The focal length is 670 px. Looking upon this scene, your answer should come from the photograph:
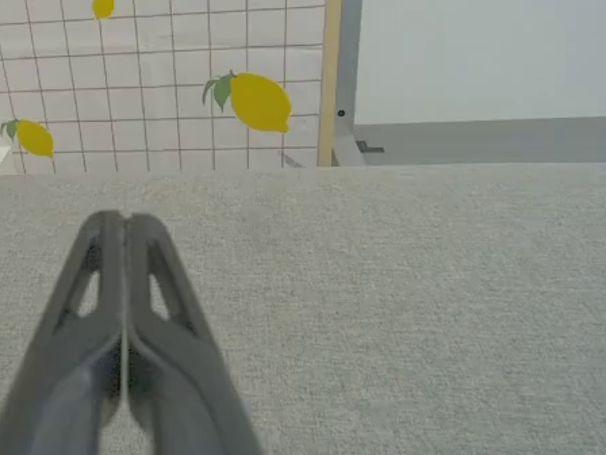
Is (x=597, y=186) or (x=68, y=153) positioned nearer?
(x=597, y=186)

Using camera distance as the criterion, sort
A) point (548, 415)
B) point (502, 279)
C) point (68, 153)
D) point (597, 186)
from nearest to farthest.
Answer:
1. point (548, 415)
2. point (502, 279)
3. point (597, 186)
4. point (68, 153)

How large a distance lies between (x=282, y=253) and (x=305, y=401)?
0.324 feet

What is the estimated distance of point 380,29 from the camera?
107.0cm

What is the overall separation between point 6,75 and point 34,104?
59mm

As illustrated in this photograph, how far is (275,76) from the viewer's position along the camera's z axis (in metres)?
0.903

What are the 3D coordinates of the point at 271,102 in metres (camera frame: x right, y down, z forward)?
(-0.040, -0.168, 0.922)

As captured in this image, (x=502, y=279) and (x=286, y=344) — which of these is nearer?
(x=286, y=344)

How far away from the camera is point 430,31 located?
1082mm

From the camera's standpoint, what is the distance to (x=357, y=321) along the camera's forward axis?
1.051 ft

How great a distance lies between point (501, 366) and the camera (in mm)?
304

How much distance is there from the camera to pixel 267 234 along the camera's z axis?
14.81 inches

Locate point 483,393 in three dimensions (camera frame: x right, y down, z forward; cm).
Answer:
(6.5, 6.2, 29.1)

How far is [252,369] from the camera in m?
0.289

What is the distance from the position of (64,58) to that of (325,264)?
0.648 m

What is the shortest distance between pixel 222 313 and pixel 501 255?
0.145 meters

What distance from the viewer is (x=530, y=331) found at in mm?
325

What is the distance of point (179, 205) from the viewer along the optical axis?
1.323ft

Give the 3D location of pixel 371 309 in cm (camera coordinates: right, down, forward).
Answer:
(2.9, 3.6, 32.8)

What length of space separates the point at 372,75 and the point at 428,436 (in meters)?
0.899

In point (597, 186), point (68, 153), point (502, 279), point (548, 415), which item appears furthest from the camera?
point (68, 153)

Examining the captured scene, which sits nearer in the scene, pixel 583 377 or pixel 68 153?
pixel 583 377

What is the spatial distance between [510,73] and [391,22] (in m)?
0.200
